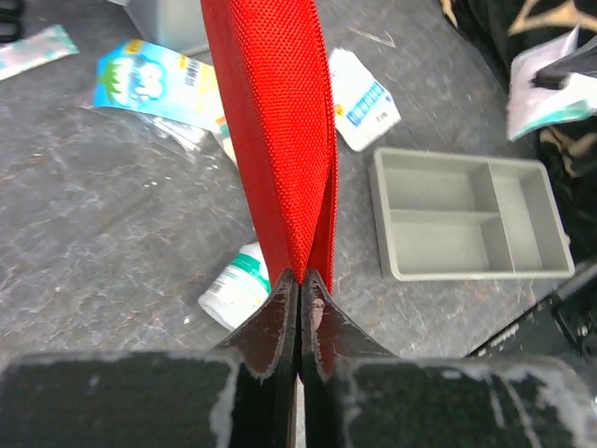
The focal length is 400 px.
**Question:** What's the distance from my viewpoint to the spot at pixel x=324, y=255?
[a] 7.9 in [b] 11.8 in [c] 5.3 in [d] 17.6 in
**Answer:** c

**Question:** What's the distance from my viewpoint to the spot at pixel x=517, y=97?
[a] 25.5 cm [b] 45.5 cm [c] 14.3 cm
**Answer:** c

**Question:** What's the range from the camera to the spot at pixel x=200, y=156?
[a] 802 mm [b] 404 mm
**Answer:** b

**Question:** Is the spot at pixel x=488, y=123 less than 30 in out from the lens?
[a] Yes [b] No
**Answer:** a

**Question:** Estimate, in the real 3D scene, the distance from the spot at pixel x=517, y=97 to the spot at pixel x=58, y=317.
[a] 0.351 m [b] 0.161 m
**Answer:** a

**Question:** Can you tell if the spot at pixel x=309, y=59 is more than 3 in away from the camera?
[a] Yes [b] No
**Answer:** a

